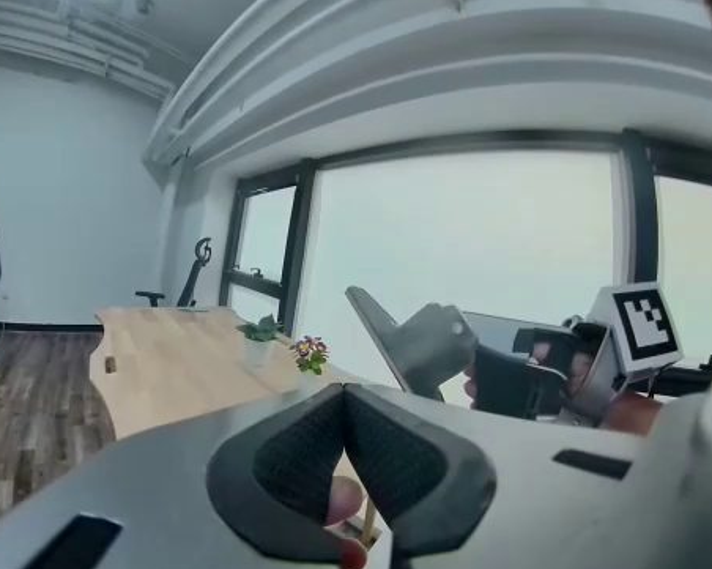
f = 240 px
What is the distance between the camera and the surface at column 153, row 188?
2.04 metres
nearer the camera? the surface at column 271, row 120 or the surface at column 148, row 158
the surface at column 271, row 120
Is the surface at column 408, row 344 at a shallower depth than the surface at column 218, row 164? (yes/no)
yes
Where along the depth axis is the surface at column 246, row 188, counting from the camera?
1.84 metres
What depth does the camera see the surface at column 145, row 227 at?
2.06 metres
